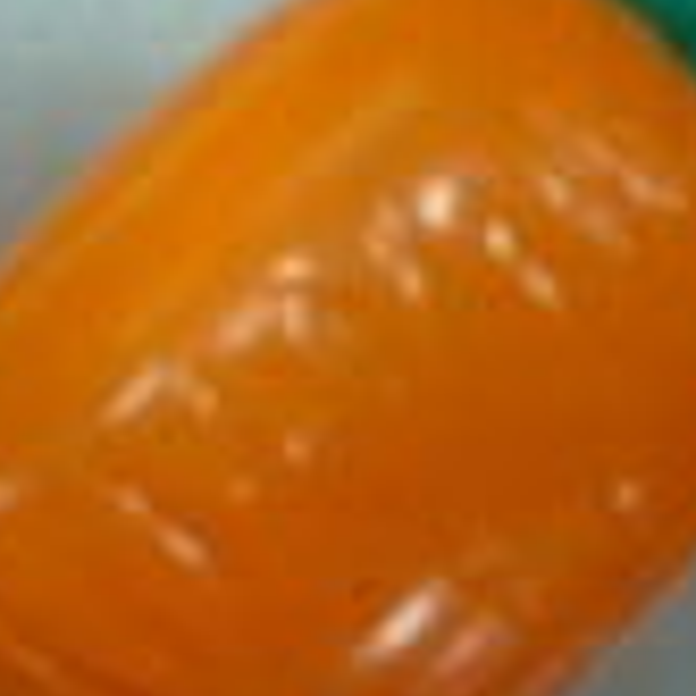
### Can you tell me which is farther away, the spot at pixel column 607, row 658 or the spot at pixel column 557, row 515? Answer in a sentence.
The spot at pixel column 607, row 658 lies farther out.

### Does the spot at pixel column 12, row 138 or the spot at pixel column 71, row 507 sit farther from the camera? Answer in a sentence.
I'd go with the spot at pixel column 12, row 138.

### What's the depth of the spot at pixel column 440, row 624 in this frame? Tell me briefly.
Around 0.051 metres.

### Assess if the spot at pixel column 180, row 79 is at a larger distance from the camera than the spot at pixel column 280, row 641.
Yes

